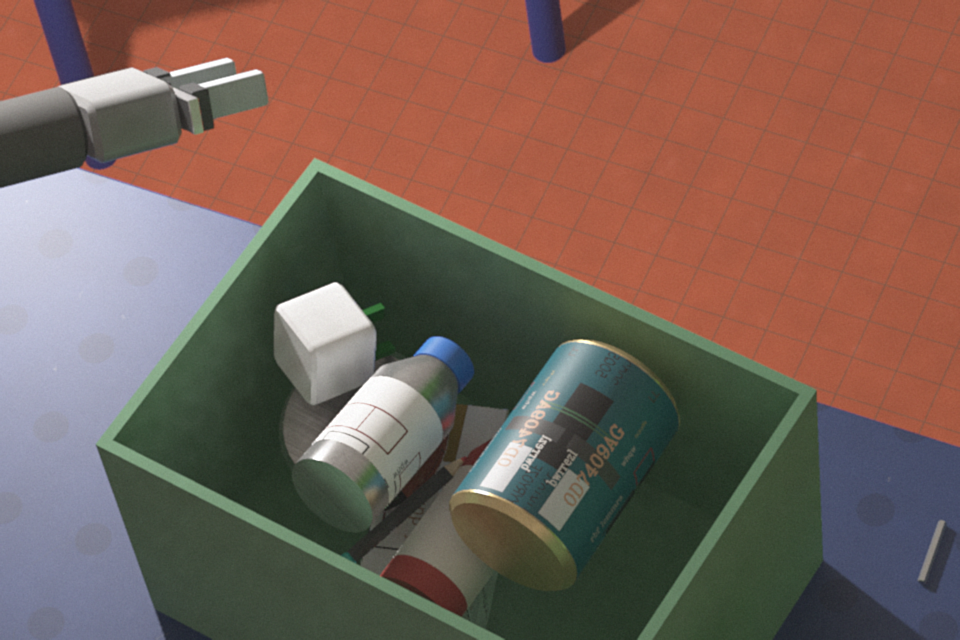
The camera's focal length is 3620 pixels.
Determine whether point (33, 43) or the can at (564, 465) is closer to the camera. Reply in plain English. Pretty sure it's the can at (564, 465).
What depth would a depth sensor at the camera report for the bottle at (383, 436)? Reply in plain English. The bottle at (383, 436) sits about 6 ft away.
Tell me the distance between the camera and point (638, 381). Reply in plain English. Somewhere near 6 ft.
